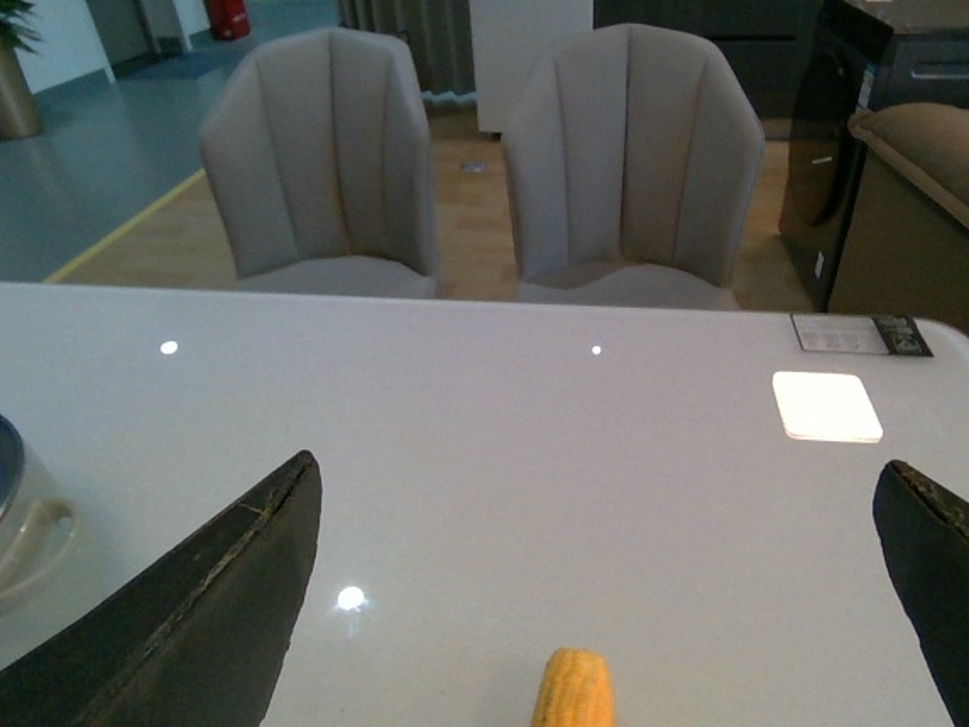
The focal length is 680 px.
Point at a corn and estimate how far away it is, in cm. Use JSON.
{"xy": [577, 688], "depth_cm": 35.7}
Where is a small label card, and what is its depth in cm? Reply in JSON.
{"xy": [821, 333], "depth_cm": 74.6}
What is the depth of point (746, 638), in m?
0.440
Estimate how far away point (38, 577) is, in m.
0.359
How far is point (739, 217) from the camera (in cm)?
118.5
